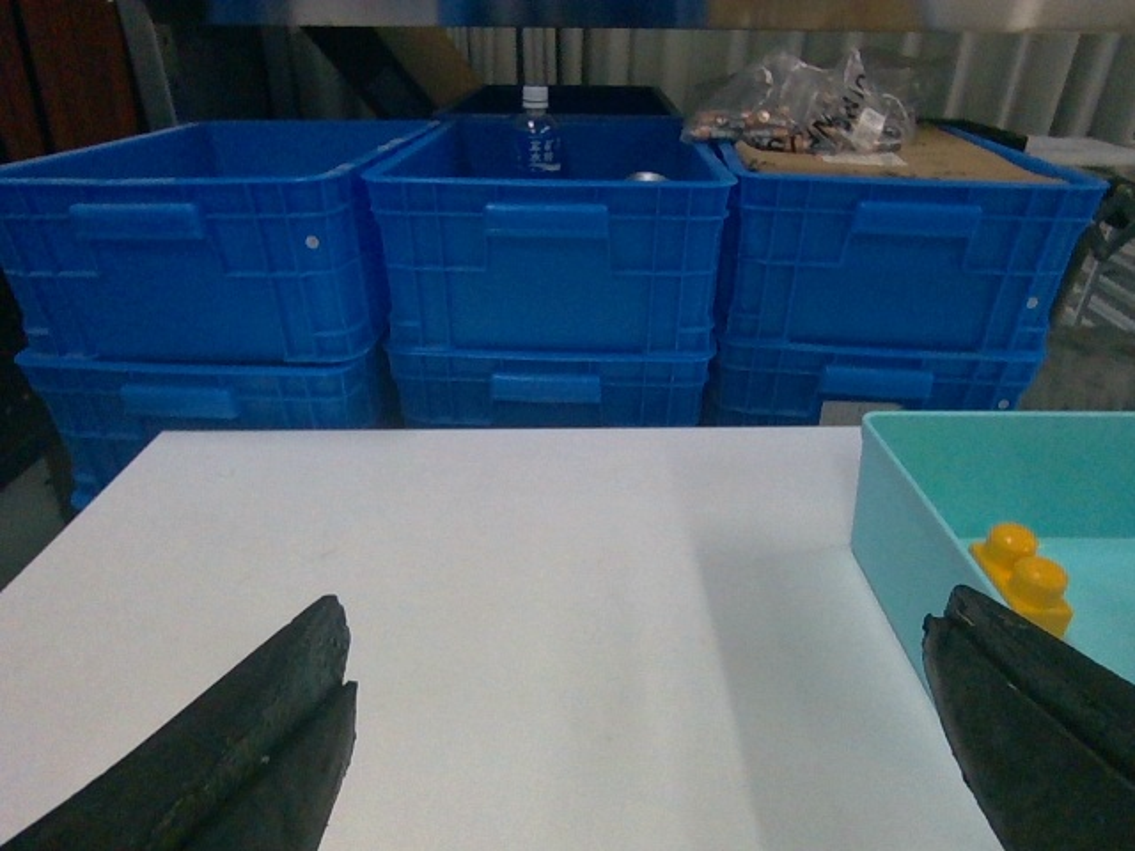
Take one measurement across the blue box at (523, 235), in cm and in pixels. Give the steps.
Physical size ≈ 29.0 cm
Edges: (383, 234), (718, 237)
Size in pixels = √((718 − 383)² + (237 − 234)²) = 335 px
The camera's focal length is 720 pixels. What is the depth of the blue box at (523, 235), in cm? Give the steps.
Distance from the camera = focal length × physical size ÷ size in pixels = 720 × 29.0 ÷ 335 = 62.3 cm
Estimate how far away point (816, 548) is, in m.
0.504
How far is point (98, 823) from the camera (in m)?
0.063
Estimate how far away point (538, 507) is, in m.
0.547
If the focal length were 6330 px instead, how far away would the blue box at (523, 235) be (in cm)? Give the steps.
Distance from the camera = focal length × physical size ÷ size in pixels = 6330 × 29.0 ÷ 335 = 548.0 cm
